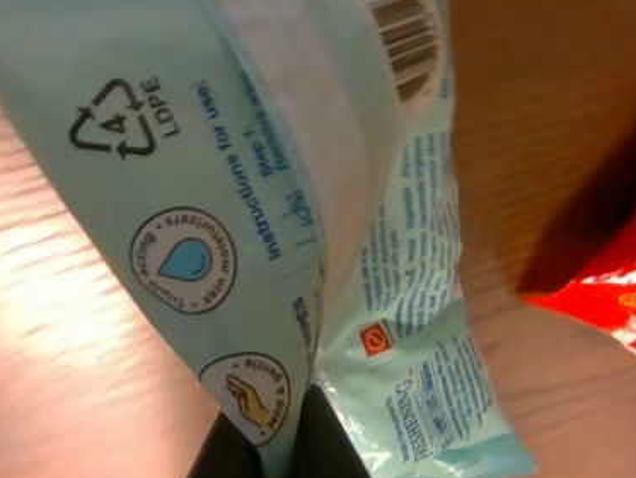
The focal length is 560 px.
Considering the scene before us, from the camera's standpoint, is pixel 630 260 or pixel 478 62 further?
pixel 630 260

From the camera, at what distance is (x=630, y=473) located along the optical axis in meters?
0.377

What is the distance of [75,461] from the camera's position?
17.5cm

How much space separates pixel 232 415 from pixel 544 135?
153 millimetres

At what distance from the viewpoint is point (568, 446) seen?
0.319 m

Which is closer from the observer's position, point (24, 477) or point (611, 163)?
point (24, 477)

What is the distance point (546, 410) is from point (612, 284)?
107 millimetres

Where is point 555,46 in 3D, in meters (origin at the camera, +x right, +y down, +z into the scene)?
(0.071, -0.058, 0.172)

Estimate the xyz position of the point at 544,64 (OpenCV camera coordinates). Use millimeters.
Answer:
(68, -53, 174)

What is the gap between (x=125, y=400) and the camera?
17.1cm

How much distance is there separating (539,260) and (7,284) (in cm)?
18.7

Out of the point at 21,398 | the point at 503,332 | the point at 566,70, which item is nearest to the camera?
the point at 21,398

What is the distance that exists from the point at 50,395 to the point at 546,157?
0.582ft

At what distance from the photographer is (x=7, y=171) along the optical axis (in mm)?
122

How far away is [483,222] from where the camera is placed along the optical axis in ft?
0.650

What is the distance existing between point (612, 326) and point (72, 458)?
0.668 ft

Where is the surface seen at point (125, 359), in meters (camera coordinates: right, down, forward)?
(-0.058, 0.036, 0.163)

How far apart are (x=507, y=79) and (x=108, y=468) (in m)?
0.180

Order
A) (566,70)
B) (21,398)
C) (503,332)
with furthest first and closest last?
1. (503,332)
2. (566,70)
3. (21,398)

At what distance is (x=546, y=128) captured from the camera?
7.42 inches

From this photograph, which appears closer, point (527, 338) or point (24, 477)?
point (24, 477)

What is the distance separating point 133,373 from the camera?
6.56 inches

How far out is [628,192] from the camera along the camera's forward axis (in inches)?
8.83
